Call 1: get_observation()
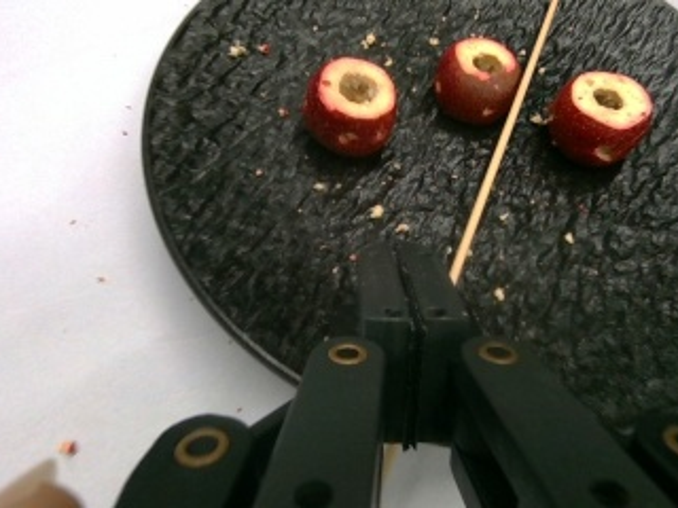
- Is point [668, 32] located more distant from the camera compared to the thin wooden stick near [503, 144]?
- yes
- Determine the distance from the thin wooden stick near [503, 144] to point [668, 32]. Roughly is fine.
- approx. 4 inches
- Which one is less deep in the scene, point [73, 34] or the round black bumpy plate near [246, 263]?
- the round black bumpy plate near [246, 263]
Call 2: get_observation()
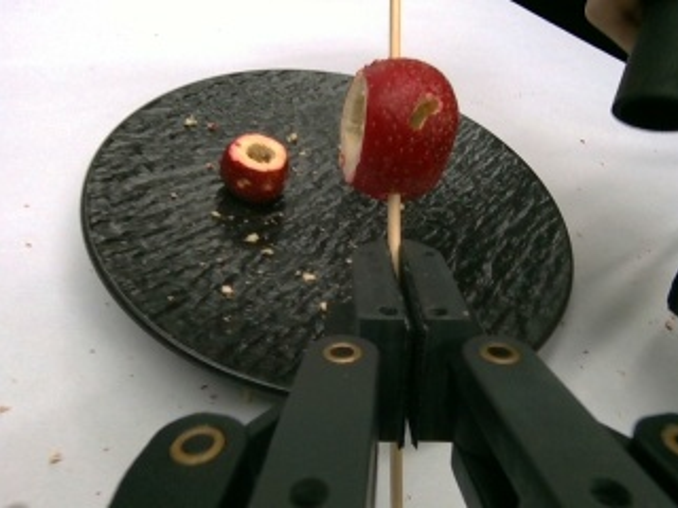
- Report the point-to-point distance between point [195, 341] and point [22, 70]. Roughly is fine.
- approx. 9 inches
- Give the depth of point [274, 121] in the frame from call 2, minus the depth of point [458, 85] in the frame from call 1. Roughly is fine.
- 4 inches
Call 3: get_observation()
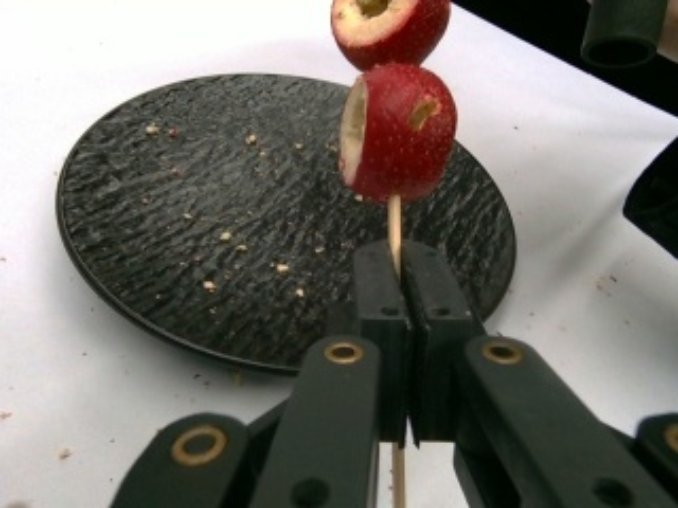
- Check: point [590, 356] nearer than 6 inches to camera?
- no
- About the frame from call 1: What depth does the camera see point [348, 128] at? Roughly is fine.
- approx. 5 inches
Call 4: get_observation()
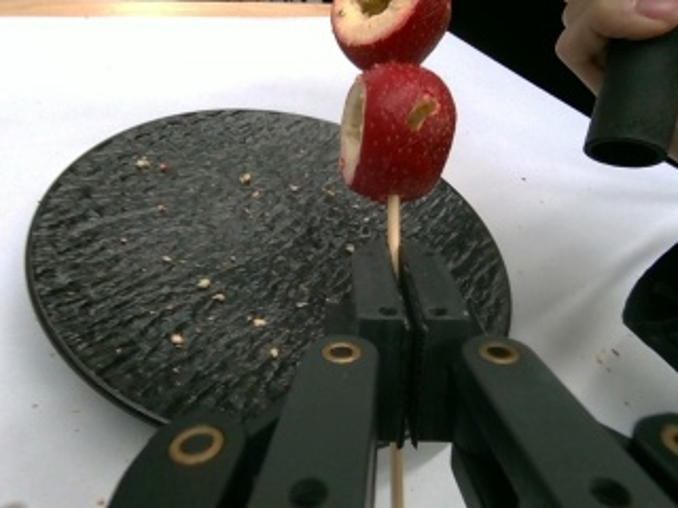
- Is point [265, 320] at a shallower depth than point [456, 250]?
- yes
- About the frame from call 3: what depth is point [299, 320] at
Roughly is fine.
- approx. 7 inches
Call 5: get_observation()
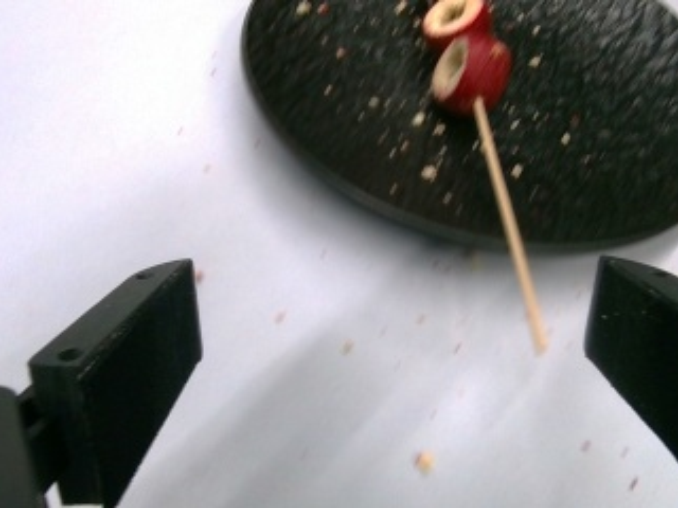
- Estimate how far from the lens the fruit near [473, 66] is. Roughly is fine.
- approx. 7 inches
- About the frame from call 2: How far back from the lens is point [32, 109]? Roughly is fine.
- approx. 10 inches
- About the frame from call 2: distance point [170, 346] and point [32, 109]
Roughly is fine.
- approx. 7 inches
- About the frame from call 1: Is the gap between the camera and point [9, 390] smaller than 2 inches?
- no
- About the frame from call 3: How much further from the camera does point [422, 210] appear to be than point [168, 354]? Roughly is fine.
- approx. 3 inches
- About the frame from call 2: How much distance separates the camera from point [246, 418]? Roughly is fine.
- approx. 6 inches
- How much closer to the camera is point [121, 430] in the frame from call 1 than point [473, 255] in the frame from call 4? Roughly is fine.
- 4 inches
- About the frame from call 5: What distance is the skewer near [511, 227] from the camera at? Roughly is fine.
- approx. 6 inches
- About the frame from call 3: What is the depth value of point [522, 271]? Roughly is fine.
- approx. 9 inches
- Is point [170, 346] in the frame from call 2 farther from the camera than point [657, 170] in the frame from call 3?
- no
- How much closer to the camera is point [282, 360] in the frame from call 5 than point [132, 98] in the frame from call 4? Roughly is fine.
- 6 inches
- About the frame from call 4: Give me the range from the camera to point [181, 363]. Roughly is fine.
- approx. 6 inches
